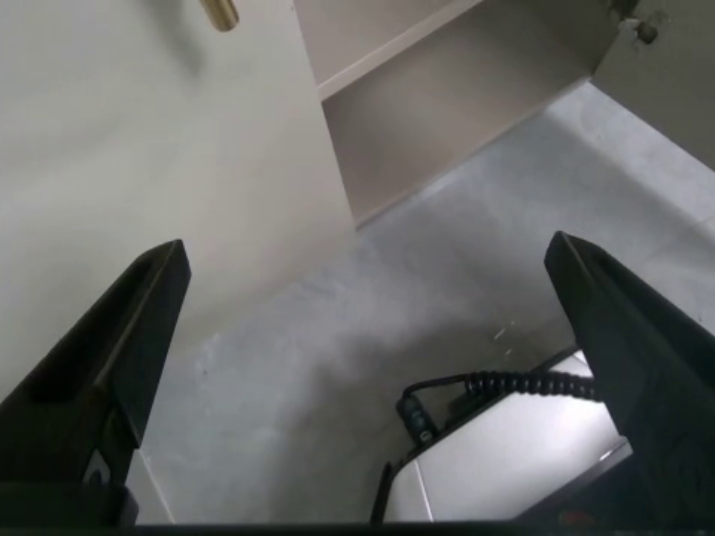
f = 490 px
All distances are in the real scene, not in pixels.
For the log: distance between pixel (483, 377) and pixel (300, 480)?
My estimate is 31.8 cm.
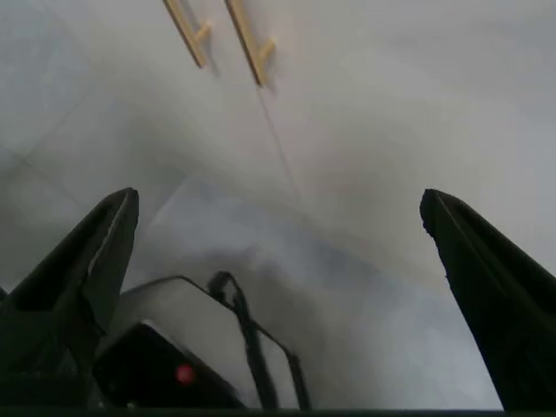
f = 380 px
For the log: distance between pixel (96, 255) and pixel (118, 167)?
My estimate is 81.9 cm.
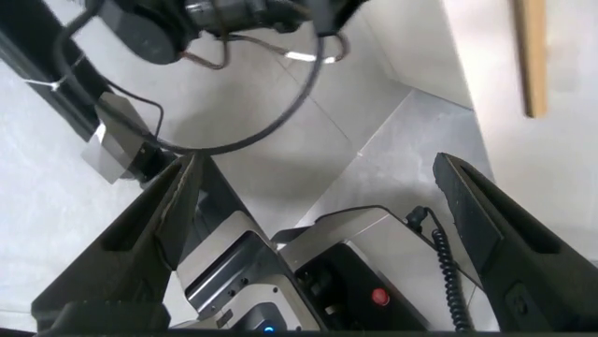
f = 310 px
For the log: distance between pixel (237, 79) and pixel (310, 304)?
My estimate is 48.2 cm.
